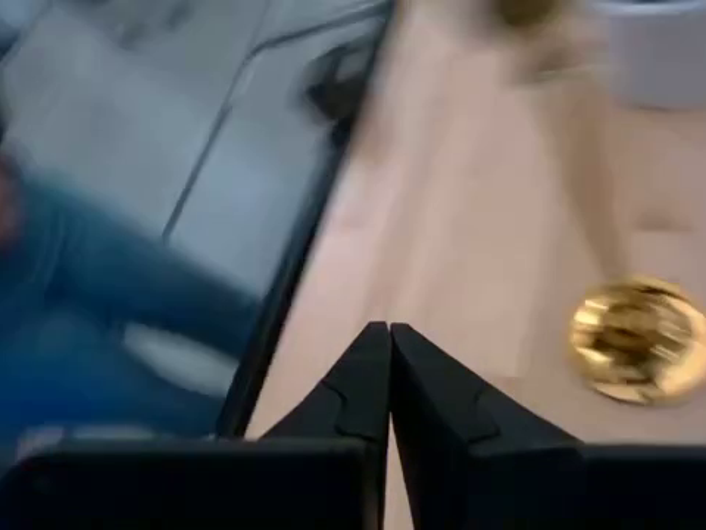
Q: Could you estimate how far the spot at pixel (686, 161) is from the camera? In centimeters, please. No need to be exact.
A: It's 27 cm away.
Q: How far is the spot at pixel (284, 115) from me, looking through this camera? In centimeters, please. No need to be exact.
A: Close to 208 cm.
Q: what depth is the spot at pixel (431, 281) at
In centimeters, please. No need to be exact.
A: That's 33 cm.
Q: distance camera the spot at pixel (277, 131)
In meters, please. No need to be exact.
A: Estimated at 2.05 m.
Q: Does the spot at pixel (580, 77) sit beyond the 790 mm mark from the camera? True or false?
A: False.
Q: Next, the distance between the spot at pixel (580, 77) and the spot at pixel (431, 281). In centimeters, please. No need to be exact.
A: roughly 18 cm
